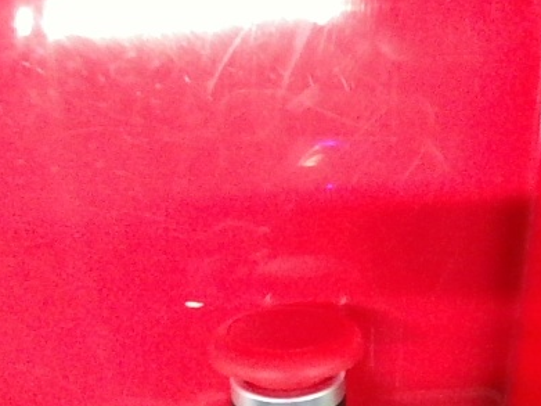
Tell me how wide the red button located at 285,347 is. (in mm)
Something like 38 mm.
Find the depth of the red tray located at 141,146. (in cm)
It's 15.1 cm away.
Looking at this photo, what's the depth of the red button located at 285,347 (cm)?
The depth is 13.3 cm.
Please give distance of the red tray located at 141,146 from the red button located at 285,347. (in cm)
They're about 7.1 cm apart.
